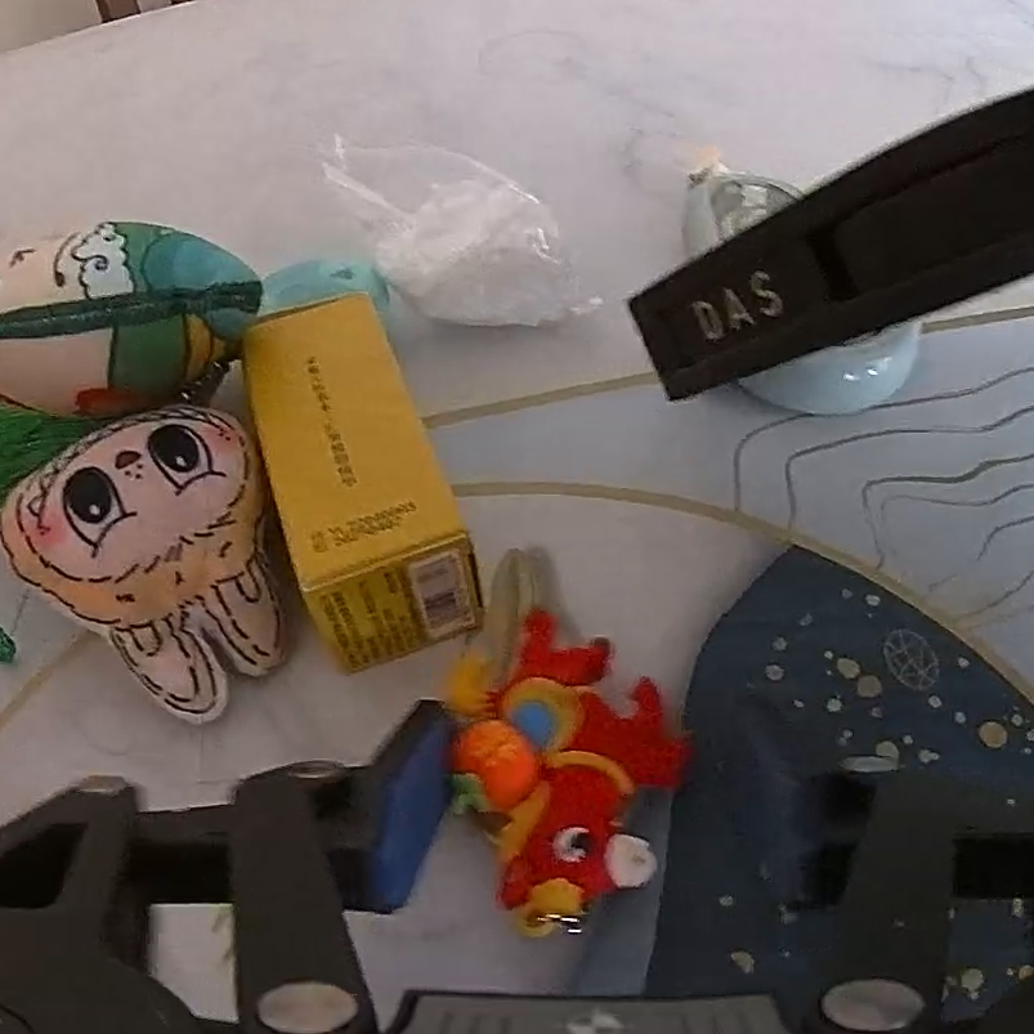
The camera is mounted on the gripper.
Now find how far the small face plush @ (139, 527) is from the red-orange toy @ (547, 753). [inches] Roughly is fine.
3 in
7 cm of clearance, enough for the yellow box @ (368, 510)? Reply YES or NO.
YES
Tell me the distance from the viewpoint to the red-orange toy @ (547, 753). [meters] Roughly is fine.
0.15 m
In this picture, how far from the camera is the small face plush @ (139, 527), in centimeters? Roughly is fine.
16 cm
